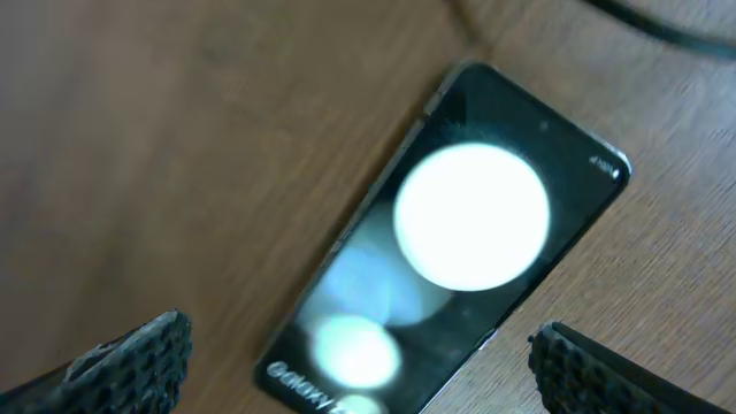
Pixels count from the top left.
(1) What planar nudge makes the fingers point straight at the phone @ (499,182) in cm? Use signs: + is right and up.
Solution: [+5.1, +1.8]
(2) How far forward must the end effector still travel before its fingertips draw level with the phone @ (499,182) in cm?
Solution: 6.3
